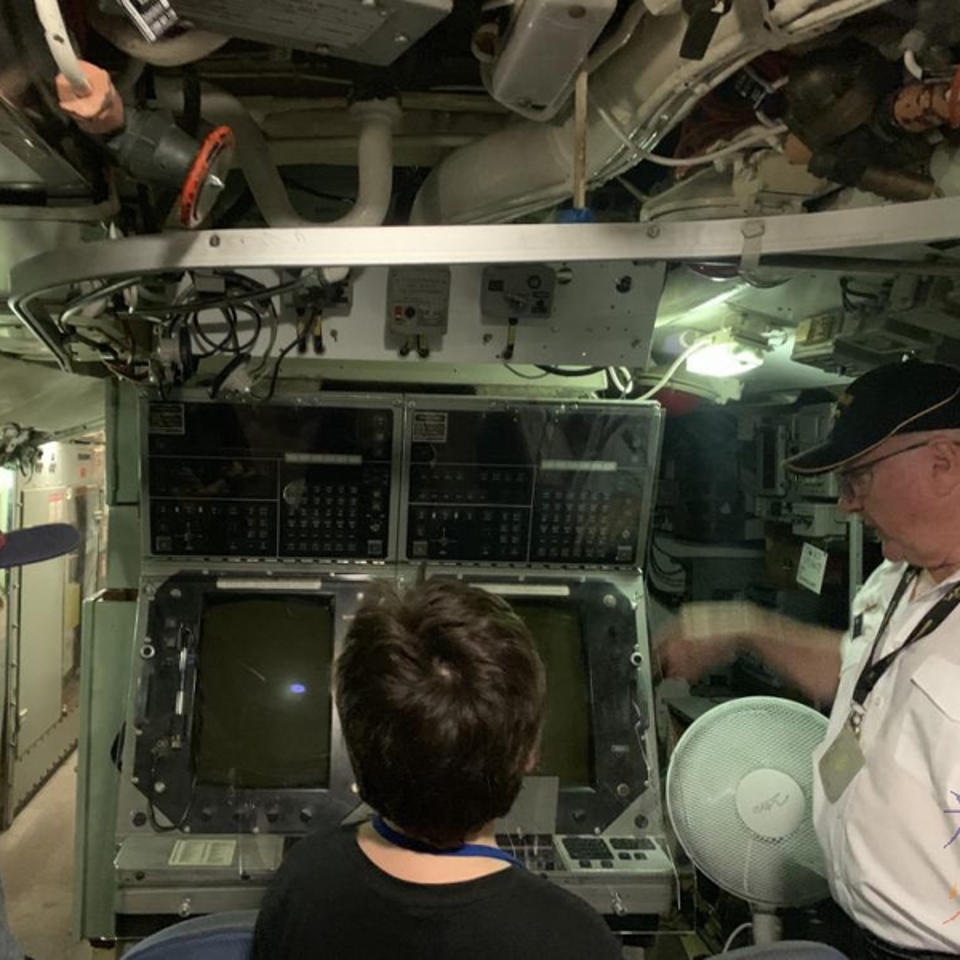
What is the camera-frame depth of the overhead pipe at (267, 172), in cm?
149.1
